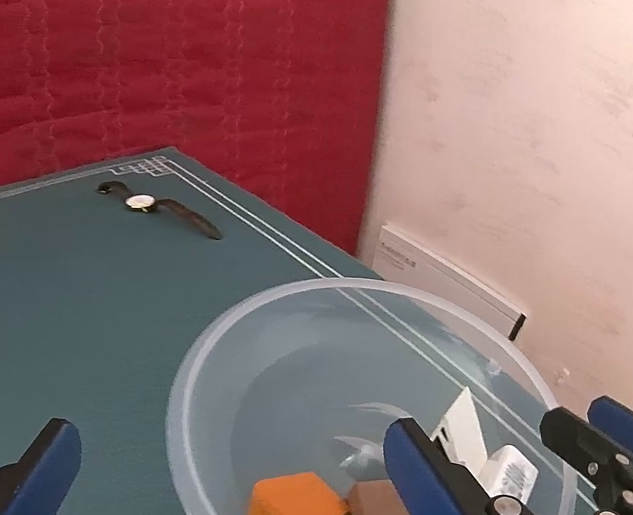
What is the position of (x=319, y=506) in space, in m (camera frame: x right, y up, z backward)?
(0.005, -0.105, -0.152)

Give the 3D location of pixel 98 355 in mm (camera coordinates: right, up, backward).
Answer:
(-137, -61, -226)

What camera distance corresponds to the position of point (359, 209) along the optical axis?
98.6 cm

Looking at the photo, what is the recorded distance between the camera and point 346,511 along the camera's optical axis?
0.162 m

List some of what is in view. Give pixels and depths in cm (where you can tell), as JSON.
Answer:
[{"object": "clear plastic bowl", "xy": [207, 366]}, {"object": "red quilted bed", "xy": [35, 8], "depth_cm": 35.1}, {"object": "wristwatch", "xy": [140, 202], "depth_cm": 39.6}]

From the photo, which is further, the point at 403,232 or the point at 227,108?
the point at 403,232

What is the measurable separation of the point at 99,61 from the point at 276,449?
1.709 feet

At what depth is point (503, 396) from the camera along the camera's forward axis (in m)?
0.248

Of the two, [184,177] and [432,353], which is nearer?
[432,353]

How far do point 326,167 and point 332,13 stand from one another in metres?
0.322

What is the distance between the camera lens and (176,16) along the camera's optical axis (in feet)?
1.617

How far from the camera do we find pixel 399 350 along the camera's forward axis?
28.2cm

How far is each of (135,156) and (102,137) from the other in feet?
0.190

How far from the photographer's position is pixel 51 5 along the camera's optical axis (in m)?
0.366

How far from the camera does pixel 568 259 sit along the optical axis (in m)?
0.670

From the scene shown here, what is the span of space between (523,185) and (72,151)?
76.9cm

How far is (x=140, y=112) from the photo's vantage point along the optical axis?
1.721ft
